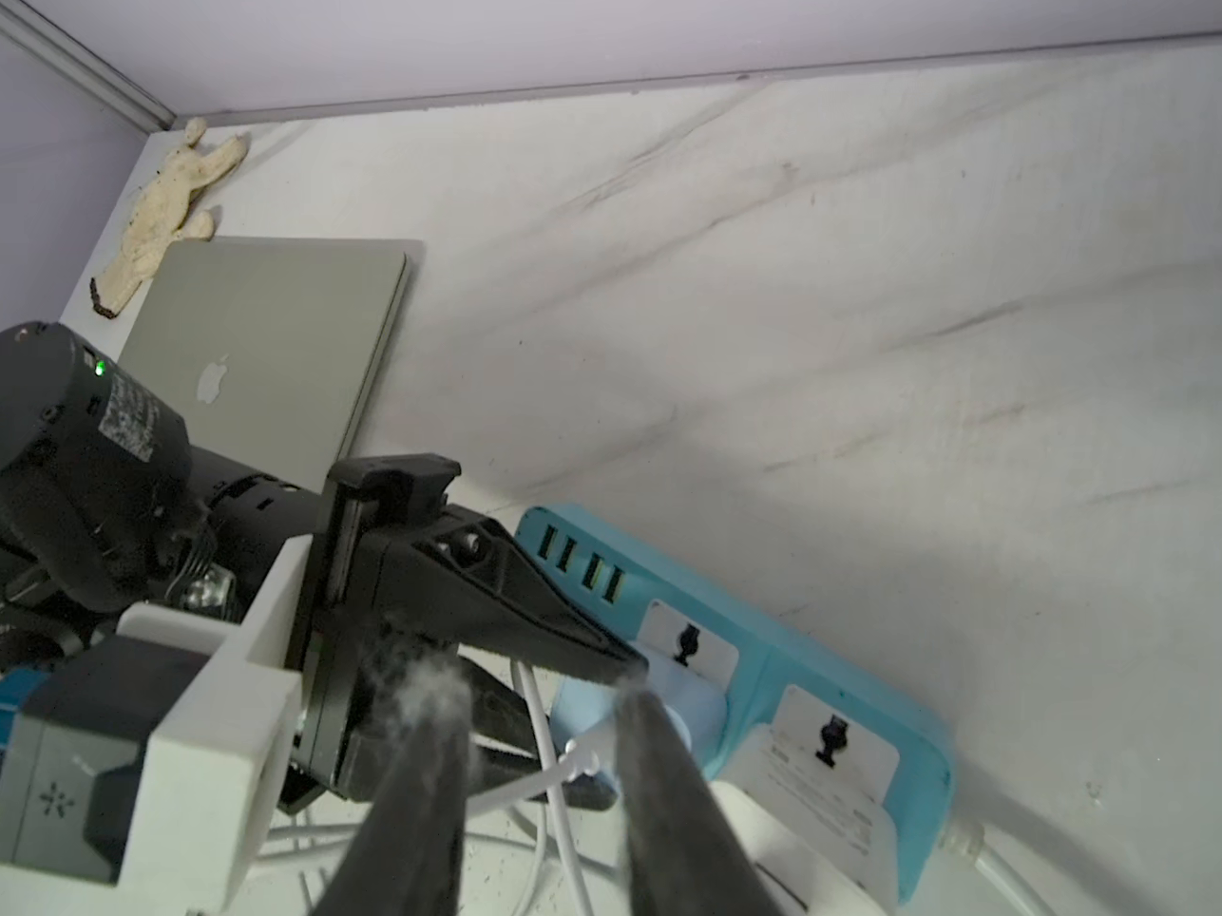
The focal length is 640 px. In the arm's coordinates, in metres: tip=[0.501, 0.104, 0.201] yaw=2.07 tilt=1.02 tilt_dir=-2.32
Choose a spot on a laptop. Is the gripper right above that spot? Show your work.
Laptop: pixel (262, 324)
Where the gripper would land: (736, 730)
Gap right in the picture ≈ -0.314 m
Gap up in the picture ≈ 0.242 m
Picture right, in the arm's axes = (cos(yaw), sin(yaw)) = (cos(2.07), sin(2.07)) = (-0.479, 0.878)
Picture up, in the arm's axes = (-sin(yaw), cos(yaw)) = (-0.878, -0.479)
Move = gap right * picture right + gap up * picture up = -0.314 * (-0.479, 0.878) + 0.242 * (-0.878, -0.479) = (-0.062, -0.392) m
Target = tip + move = (0.501, 0.104) + (-0.062, -0.392) = (0.439, -0.288) m
Distance to move = sqrt((-0.062)^2 + (-0.392)^2) = 0.397 m
Lined up (within 0.02 m)? 0.397 >= 0.02, so no
